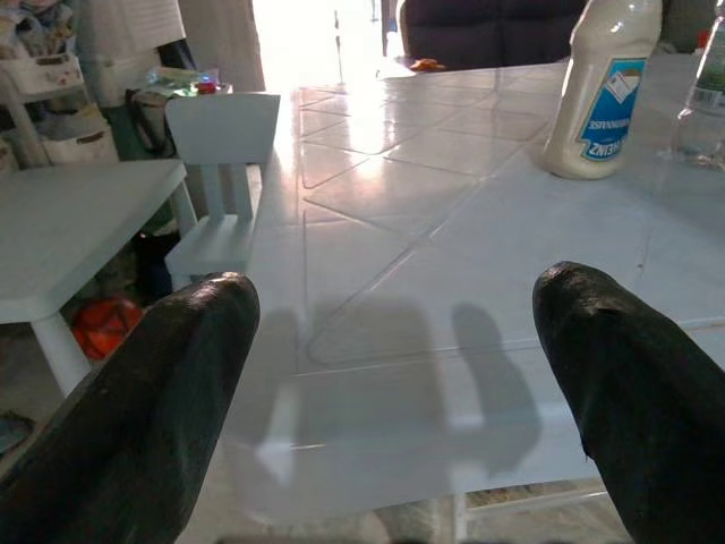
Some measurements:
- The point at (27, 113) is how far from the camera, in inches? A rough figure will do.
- Approximately 50 inches
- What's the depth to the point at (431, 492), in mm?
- Approximately 161 millimeters
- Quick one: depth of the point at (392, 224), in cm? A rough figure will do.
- Approximately 28 centimeters
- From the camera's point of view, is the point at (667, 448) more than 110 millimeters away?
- Nope
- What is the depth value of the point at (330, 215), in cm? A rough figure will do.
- Approximately 30 centimeters
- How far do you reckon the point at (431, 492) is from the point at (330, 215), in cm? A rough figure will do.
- Approximately 18 centimeters
